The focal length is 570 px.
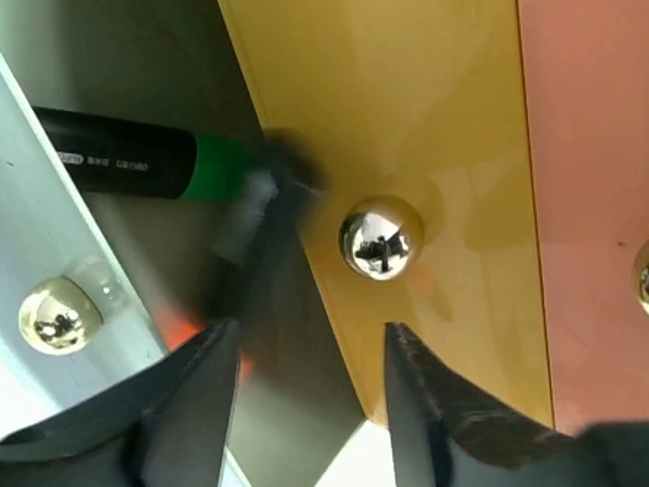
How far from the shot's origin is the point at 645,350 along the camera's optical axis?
0.448 ft

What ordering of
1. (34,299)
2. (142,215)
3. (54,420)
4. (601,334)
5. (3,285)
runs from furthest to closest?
(142,215) → (3,285) → (34,299) → (601,334) → (54,420)

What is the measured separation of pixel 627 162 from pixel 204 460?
10.4 centimetres

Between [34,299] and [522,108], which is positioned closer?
[522,108]

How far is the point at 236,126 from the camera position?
0.834 feet

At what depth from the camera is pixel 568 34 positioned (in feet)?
0.356

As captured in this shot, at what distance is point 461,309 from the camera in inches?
6.52

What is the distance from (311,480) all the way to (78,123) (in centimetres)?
15.2

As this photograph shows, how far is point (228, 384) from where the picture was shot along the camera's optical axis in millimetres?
139

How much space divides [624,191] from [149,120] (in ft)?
0.549

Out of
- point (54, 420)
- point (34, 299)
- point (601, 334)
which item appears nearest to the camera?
point (54, 420)

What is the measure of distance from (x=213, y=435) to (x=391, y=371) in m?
0.042

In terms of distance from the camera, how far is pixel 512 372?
0.168m

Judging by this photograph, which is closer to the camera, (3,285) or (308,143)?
(308,143)

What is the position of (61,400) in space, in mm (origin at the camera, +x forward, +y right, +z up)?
(235, -109, -65)

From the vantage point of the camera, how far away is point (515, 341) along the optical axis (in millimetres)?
160

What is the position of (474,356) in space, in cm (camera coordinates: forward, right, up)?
(17.4, 4.6, -3.5)

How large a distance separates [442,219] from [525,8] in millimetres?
56

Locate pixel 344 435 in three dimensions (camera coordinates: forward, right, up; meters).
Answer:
(0.229, 0.008, -0.078)

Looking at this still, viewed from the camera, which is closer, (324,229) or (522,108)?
(522,108)

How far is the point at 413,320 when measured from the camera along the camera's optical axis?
18.1cm

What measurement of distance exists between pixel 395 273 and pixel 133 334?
3.07 inches

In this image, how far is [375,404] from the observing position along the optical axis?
0.750 feet
